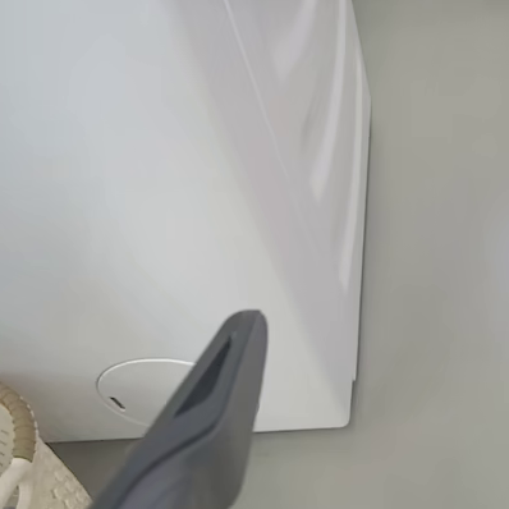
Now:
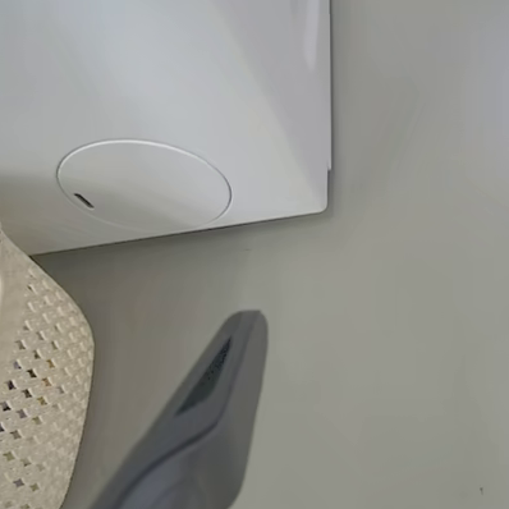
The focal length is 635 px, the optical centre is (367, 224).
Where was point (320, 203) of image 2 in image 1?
[342, 417]
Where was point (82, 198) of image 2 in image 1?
[115, 401]
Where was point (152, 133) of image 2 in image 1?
[191, 353]
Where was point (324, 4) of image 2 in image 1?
[358, 217]
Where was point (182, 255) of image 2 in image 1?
hidden
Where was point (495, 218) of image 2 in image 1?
out of view
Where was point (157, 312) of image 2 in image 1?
out of view
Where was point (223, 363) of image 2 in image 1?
on the gripper
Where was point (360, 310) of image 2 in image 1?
out of view
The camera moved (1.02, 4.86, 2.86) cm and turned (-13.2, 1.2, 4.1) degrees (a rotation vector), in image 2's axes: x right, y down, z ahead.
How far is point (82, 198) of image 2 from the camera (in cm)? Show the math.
Match in image 1: (115, 401)
Lens distortion: small
Without the rotation = (115, 401) rotated by (13.2, -1.2, -4.1) degrees = (117, 269)
Shift in y = 269 - 198 = 71 px
Pixels from centre = 269 - 224 = 45 px
Depth = (focal length · move down - pixels from centre · move ahead) / shift = (635 · 4.86 - 45 · 2.86) / 71 = (3086.1 - 128.7) / 71 = 2957.4 / 71 = 41.7 cm
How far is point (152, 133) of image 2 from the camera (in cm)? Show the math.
Match in image 1: (191, 353)
Lens distortion: small
Without the rotation = (191, 353) rotated by (13.2, -1.2, -4.1) degrees = (185, 218)
Shift in y = 218 - 133 = 85 px
Pixels from centre = 218 - 224 = -6 px
Depth = (focal length · move down - pixels from centre · move ahead) / shift = (635 · 4.86 - (-6) · 2.86) / 85 = (3086.1 - (-17.16)) / 85 = 3103.26 / 85 = 36.5 cm
